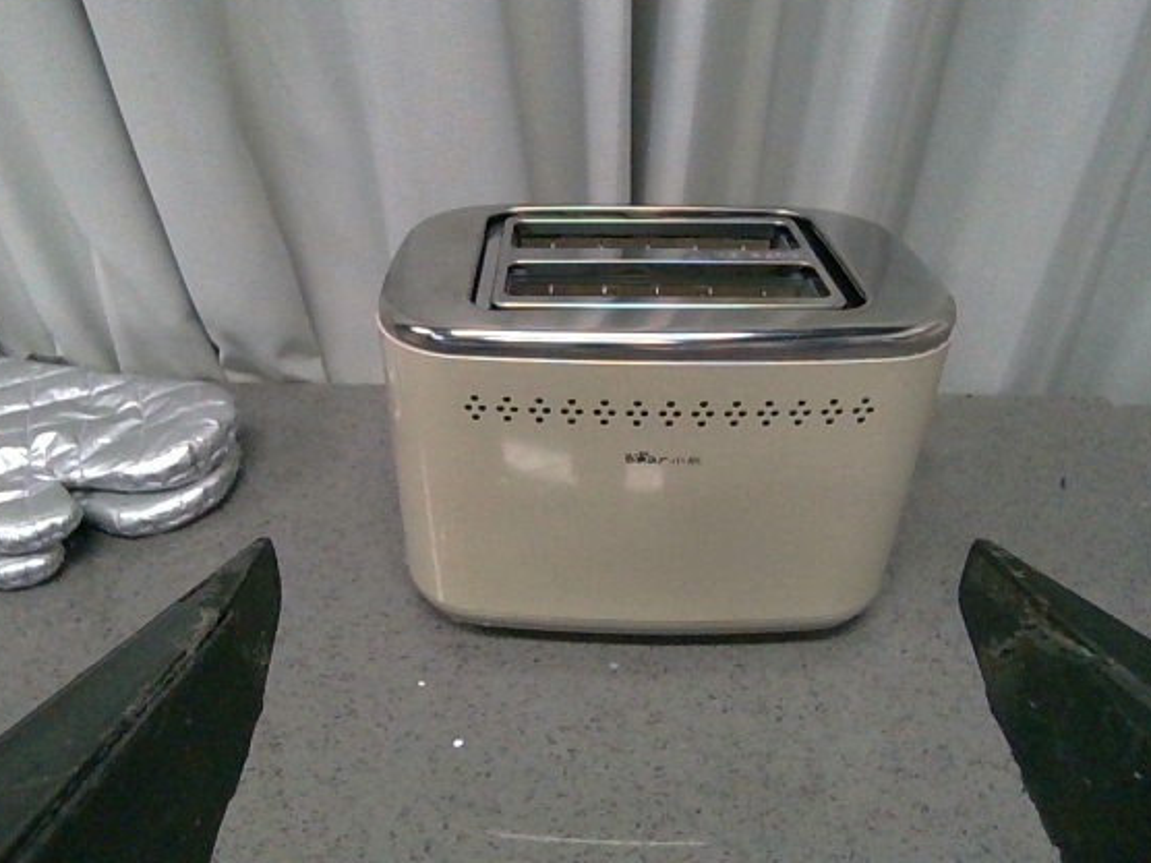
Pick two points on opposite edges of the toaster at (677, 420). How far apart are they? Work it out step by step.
Physical span ≈ 22.6 cm
Edge pixels: (392, 420), (926, 420)
Span in the image = 926 - 392 = 534 px
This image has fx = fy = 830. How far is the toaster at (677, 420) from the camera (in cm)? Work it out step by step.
Distance from the camera = focal length * physical span / span in the image = 830 * 22.6 / 534 = 35.1 cm
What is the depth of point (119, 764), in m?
0.067
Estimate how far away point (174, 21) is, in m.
0.479
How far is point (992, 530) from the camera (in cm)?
48.7
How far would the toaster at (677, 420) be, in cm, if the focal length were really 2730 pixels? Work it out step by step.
Distance from the camera = focal length * physical span / span in the image = 2730 * 22.6 / 534 = 115.5 cm
